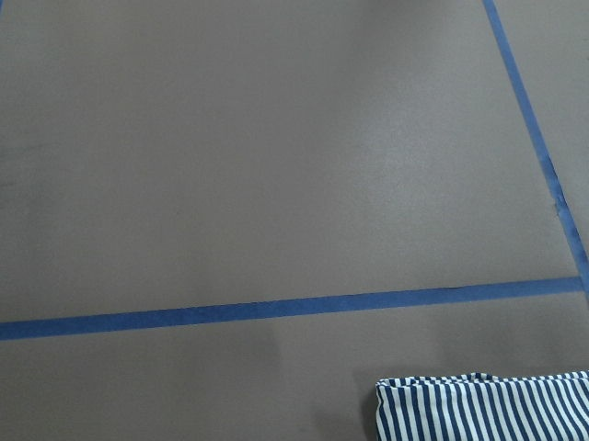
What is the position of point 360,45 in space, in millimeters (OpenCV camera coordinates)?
(51, -139, 335)

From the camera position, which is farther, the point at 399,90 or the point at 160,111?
the point at 399,90

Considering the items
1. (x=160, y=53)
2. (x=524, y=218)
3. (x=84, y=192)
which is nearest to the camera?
(x=84, y=192)

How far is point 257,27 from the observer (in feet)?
1.096

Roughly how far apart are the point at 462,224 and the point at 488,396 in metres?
0.108

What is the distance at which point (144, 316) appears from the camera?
0.248 meters

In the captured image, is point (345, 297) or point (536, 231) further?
point (536, 231)

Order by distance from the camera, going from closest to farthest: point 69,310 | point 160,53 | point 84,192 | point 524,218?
point 69,310
point 84,192
point 524,218
point 160,53

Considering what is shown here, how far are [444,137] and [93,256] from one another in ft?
0.823

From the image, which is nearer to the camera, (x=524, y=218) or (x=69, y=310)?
(x=69, y=310)

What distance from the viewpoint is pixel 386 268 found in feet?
0.891

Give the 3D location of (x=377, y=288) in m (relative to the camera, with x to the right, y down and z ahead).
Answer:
(0.052, 0.041, 0.266)

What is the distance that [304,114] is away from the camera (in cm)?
30.8

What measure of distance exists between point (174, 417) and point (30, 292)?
111 mm

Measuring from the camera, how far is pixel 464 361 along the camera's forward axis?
0.837 ft

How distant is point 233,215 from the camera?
0.276 m

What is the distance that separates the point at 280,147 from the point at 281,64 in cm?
7.2

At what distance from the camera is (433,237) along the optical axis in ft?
0.927

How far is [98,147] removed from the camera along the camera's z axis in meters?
0.286

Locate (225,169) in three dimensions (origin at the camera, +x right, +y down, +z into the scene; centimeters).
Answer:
(-4.7, -3.6, 28.7)

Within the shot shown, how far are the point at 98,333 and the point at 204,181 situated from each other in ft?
0.368

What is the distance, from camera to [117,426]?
22.8 centimetres

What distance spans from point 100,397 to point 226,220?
0.401 ft
